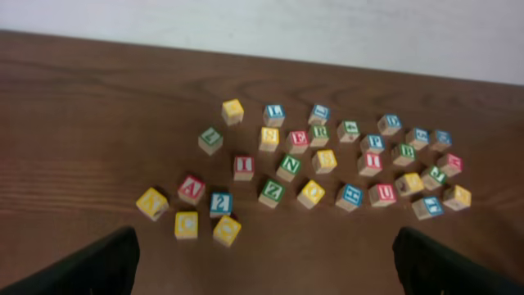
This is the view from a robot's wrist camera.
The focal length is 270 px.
Input: To back off from the green-faced cube @ [210, 139], should the gripper head left or right in the camera's view?
(A) left (B) right
Output: B
Input: If you push the green-faced cube @ [210, 139] sideways from its right side, as seen from the camera, does it move toward the gripper or away from the gripper?
(A) away from the gripper (B) toward the gripper
Output: A
